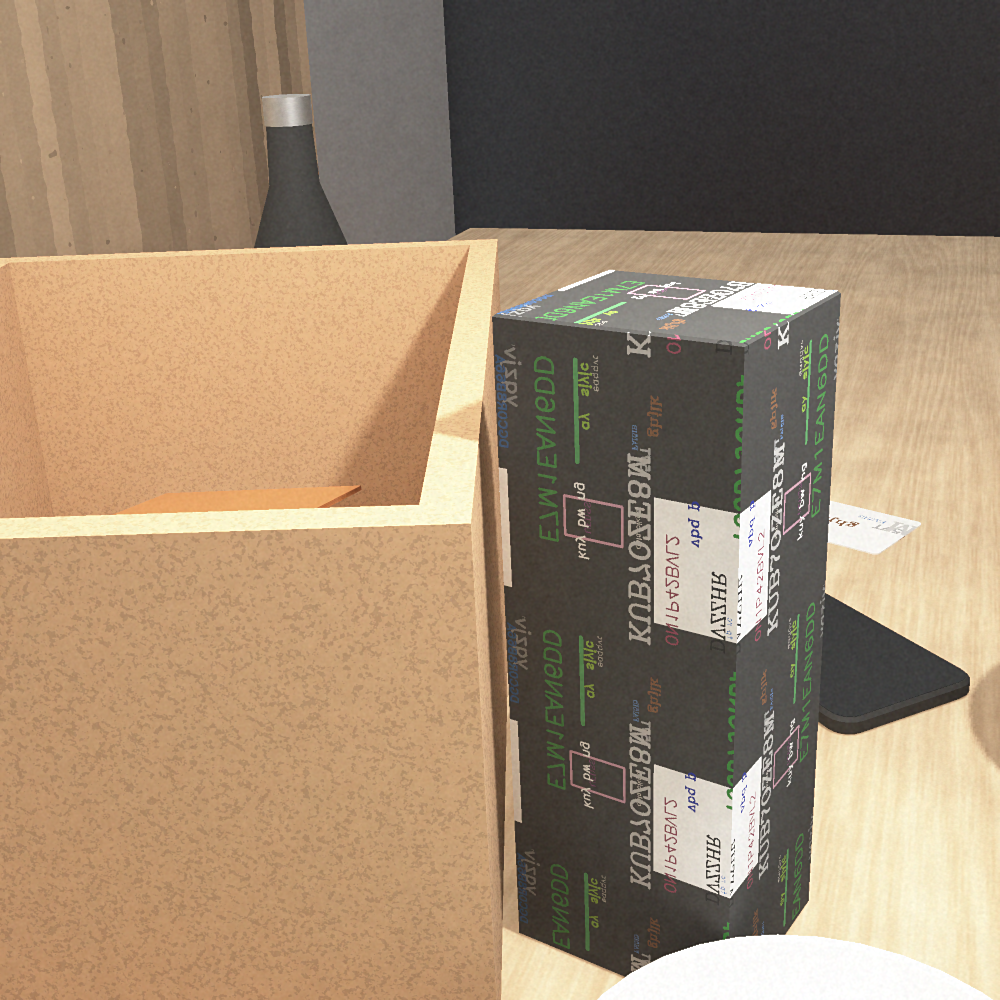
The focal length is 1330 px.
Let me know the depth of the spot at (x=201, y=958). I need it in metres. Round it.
Estimated at 0.37 metres.
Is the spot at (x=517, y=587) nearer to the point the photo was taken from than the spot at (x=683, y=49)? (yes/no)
yes
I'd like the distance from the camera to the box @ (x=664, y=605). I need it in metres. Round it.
About 0.36 metres.
